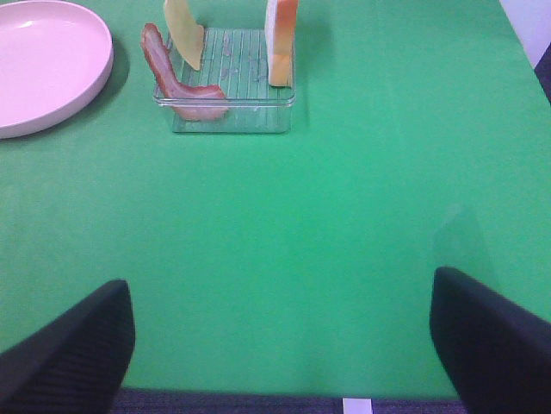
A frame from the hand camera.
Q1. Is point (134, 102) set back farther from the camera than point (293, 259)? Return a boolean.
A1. true

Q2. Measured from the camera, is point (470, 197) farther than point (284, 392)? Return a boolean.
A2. true

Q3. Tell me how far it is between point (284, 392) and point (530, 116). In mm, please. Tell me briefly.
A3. It's about 368 millimetres.

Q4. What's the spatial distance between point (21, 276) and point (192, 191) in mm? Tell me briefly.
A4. About 153 millimetres.

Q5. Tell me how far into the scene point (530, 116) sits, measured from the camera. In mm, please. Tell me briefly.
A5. Around 450 millimetres.

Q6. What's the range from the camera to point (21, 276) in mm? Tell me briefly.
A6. Looks like 351 millimetres.

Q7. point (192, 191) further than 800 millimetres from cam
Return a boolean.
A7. false

